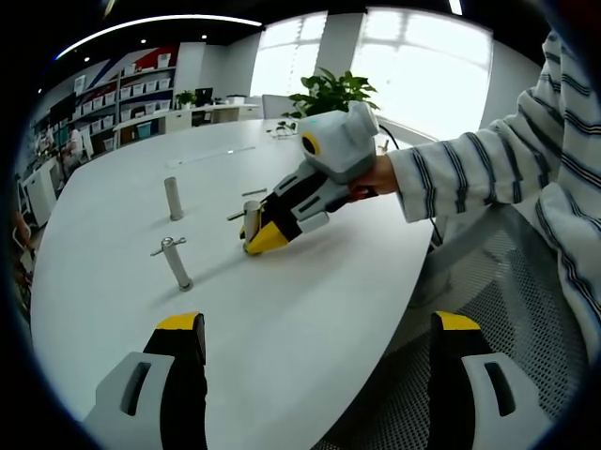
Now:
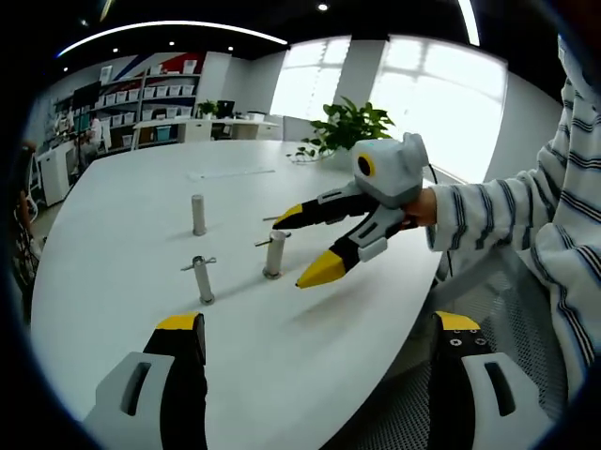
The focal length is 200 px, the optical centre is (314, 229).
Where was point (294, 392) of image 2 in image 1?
[283, 379]
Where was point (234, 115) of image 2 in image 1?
[213, 101]
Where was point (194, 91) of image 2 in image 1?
[171, 83]
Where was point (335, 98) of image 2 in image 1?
[315, 72]
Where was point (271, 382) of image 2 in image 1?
[257, 369]
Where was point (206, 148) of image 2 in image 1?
[185, 135]
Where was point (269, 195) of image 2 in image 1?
[249, 171]
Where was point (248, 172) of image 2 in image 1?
[227, 152]
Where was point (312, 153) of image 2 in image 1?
[293, 126]
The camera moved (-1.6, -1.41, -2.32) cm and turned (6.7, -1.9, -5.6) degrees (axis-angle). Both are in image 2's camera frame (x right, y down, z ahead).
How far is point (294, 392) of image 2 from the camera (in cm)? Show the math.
In image 1: (283, 379)
Lens distortion: too large to triangulate
Depth by eye ≈ 14.0 cm
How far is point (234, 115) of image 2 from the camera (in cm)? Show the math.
In image 1: (213, 101)
Lens distortion: too large to triangulate
Depth by eye ≈ 299.8 cm
